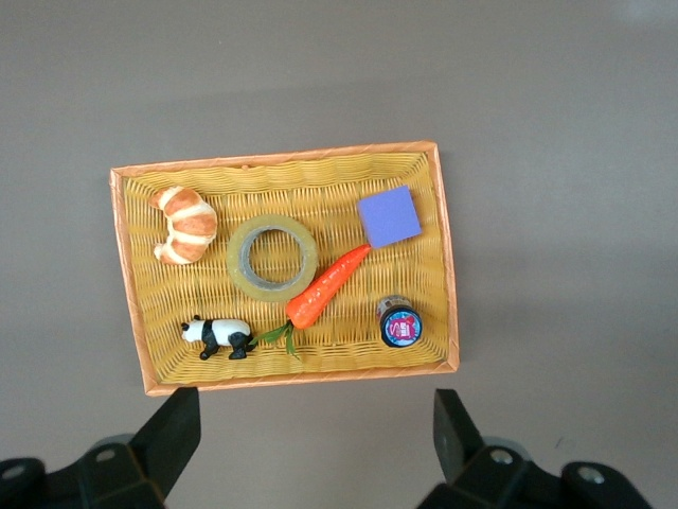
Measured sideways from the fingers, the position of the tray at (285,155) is 5.8 cm to the left.
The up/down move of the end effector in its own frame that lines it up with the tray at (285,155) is 15.6 cm up.
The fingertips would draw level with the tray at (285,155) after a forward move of 34.0 cm.
